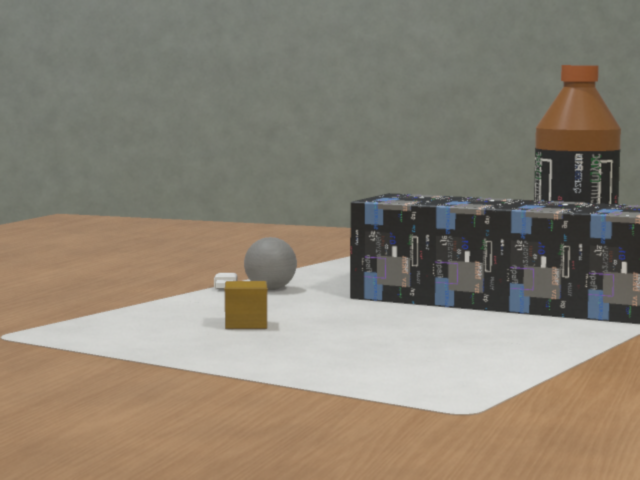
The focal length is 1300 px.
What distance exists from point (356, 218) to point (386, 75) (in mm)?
3470

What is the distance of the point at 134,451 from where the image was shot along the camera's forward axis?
572 millimetres

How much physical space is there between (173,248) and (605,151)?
407 millimetres

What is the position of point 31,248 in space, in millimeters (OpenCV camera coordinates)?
(-267, 8, 1204)

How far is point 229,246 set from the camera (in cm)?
122.2

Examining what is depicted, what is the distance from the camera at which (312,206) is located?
14.511 ft

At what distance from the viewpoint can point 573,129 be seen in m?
1.042

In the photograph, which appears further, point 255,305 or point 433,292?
point 433,292

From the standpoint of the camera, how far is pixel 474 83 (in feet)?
14.266

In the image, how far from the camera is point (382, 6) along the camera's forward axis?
4.326 meters

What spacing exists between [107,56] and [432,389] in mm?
3845

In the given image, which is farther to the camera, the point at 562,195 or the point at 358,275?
the point at 562,195

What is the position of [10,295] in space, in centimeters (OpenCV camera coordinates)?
(-22.8, 4.1, 95.8)

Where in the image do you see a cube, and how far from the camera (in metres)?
(245, 305), 0.830 metres

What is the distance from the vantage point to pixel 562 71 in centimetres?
106.5

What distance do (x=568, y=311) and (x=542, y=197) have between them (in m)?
0.210

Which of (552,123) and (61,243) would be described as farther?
(61,243)

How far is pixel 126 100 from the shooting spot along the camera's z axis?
14.429 ft
